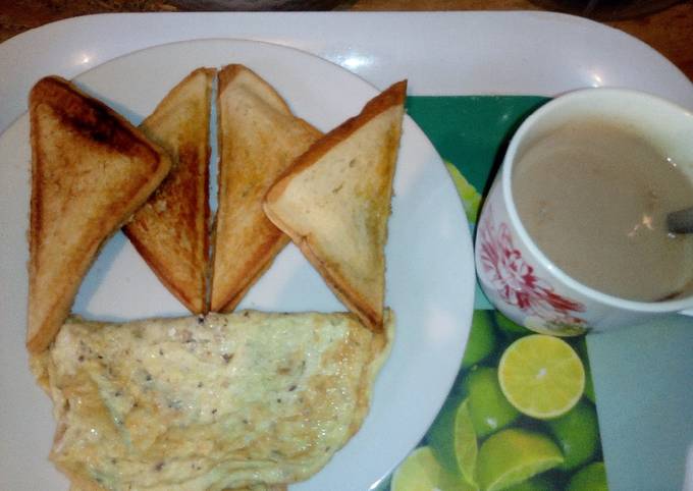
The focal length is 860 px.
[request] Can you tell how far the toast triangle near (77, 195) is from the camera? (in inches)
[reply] Around 17.2 inches
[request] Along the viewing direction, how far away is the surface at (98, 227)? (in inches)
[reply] Around 16.8 inches
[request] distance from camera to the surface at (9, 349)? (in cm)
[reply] Around 41.7 centimeters
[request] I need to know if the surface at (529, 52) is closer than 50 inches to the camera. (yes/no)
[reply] Yes
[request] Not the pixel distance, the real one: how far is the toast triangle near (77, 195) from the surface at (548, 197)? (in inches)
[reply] Around 9.1 inches
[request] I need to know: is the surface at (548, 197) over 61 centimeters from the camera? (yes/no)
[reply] No
